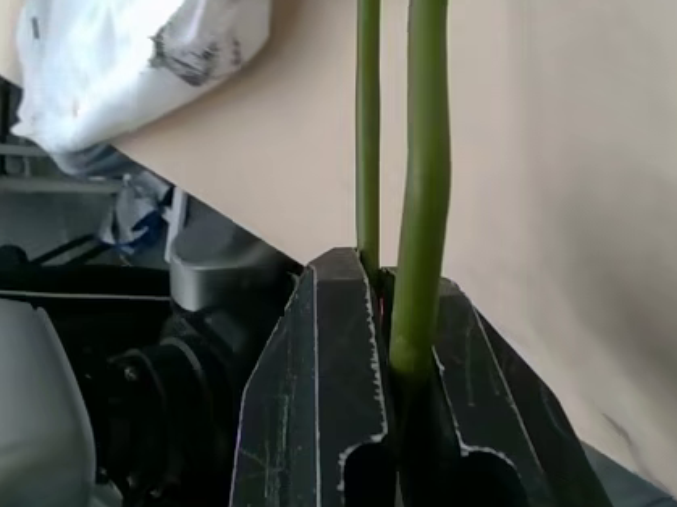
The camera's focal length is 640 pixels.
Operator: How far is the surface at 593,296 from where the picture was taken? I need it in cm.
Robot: 11cm
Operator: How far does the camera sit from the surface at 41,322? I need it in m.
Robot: 0.32m
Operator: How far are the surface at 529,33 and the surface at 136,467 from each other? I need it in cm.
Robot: 28cm
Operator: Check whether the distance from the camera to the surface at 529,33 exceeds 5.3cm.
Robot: yes
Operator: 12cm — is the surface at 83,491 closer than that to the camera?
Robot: no
